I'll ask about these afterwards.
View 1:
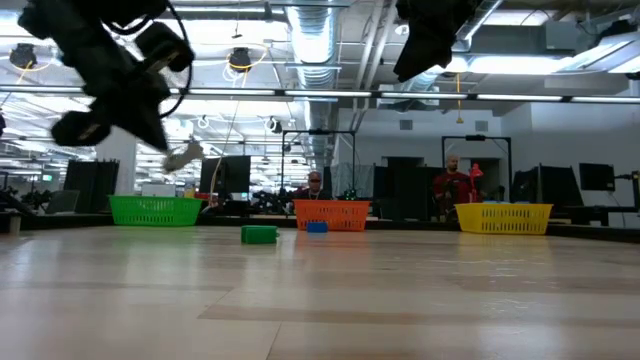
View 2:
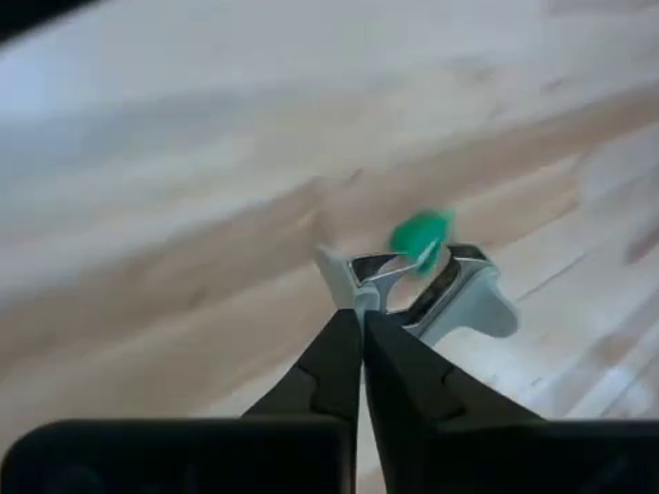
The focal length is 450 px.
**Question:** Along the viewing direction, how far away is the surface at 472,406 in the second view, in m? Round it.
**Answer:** About 0.06 m

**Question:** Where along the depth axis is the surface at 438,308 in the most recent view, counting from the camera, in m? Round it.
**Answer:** About 0.17 m

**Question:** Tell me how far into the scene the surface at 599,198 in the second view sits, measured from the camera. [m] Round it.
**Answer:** About 0.40 m

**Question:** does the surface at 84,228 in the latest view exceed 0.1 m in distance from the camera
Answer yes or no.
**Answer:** Yes

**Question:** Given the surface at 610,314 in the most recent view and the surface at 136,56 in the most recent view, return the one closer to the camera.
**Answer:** The surface at 136,56 in the most recent view

